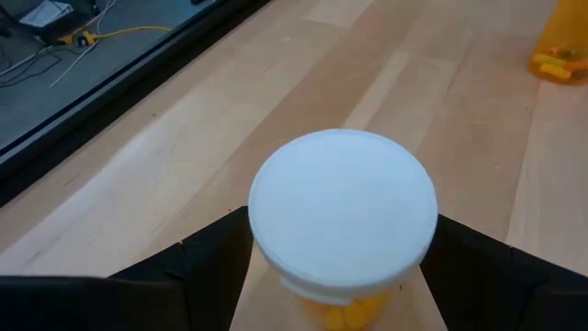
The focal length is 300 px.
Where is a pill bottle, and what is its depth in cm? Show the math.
Location: (344, 201)
Edge pixels: (285, 286), (397, 144)
Apparent span = √((397 - 285)² + (286 - 144)²) = 181 px
Actual span ≈ 5.1 cm
Distance from the camera = focal length · actual span / apparent span = 300 · 5.1 / 181 = 8.5 cm
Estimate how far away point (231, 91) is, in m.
0.217
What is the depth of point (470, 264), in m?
0.072
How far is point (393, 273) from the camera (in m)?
0.067
